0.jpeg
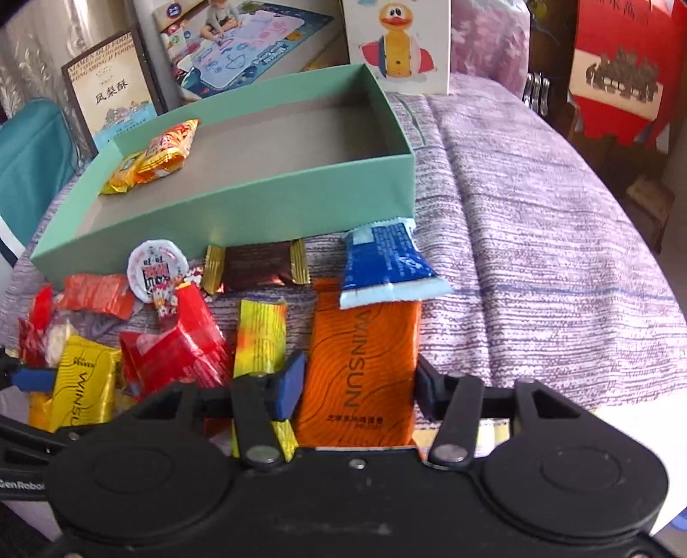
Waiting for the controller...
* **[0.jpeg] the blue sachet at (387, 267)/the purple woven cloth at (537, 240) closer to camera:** blue sachet
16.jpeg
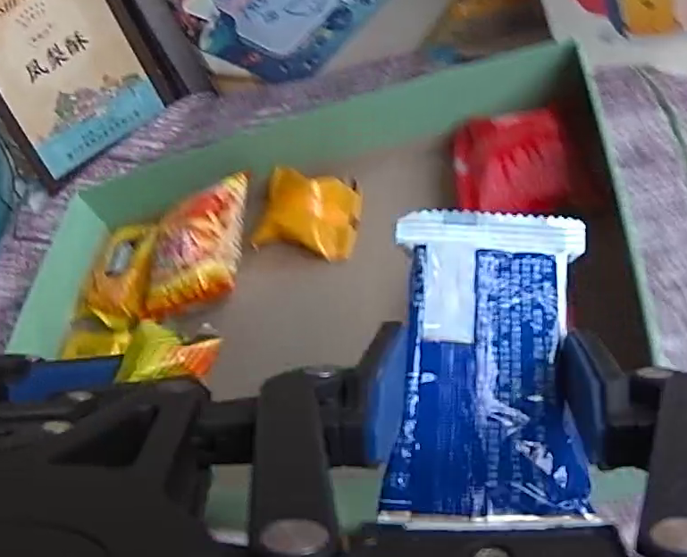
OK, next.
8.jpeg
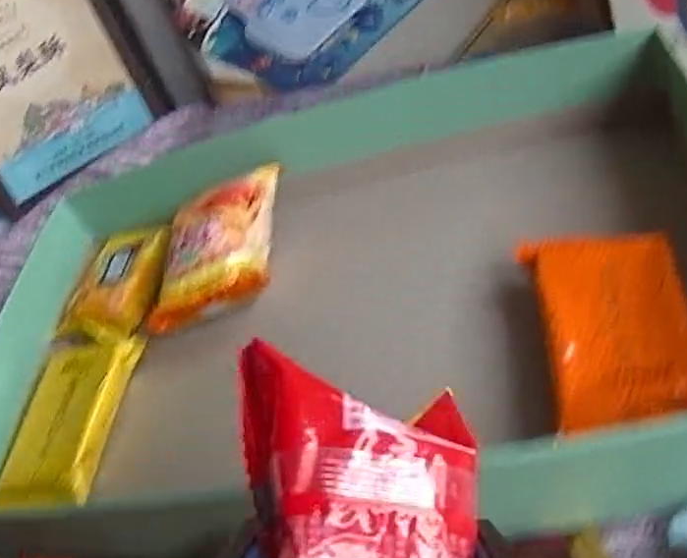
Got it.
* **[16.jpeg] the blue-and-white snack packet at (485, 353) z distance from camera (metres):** 0.139
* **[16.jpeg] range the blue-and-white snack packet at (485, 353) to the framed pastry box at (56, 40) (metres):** 0.568
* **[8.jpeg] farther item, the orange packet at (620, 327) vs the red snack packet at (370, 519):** orange packet
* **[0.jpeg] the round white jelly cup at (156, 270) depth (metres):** 0.204
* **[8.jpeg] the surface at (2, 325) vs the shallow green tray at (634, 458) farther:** surface at (2, 325)
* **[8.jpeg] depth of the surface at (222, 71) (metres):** 0.560
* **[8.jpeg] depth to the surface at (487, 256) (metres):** 0.346
